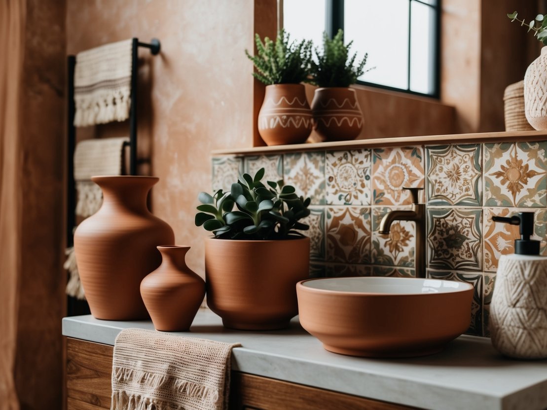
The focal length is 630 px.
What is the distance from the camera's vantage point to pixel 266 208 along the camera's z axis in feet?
4.12

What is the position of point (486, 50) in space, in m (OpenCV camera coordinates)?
(0.89, -0.65, 2.64)

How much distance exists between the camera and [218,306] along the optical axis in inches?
50.9

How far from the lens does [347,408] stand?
0.96m

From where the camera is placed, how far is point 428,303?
101cm

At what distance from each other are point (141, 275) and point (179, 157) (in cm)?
51

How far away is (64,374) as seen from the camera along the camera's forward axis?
217 centimetres

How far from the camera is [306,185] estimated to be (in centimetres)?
151

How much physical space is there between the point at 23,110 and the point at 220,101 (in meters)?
0.80

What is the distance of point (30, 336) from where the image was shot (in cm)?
210

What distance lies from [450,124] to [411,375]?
185 centimetres

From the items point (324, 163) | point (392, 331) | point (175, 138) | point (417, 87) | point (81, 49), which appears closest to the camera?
point (392, 331)

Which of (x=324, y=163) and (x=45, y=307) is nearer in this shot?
(x=324, y=163)

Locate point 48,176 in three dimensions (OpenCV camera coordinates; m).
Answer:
(-0.77, -0.10, 2.15)

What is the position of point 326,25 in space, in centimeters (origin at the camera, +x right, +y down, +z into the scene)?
(18, -62, 218)

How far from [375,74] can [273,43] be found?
34.1 inches

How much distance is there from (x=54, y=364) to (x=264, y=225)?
1262mm

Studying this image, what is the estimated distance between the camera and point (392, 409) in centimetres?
92

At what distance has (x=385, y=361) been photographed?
3.34ft

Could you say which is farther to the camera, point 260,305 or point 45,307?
point 45,307

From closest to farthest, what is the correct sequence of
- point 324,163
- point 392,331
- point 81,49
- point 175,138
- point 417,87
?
point 392,331 → point 324,163 → point 175,138 → point 81,49 → point 417,87

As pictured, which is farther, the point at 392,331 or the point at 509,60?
the point at 509,60

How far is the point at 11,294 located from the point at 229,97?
96 cm
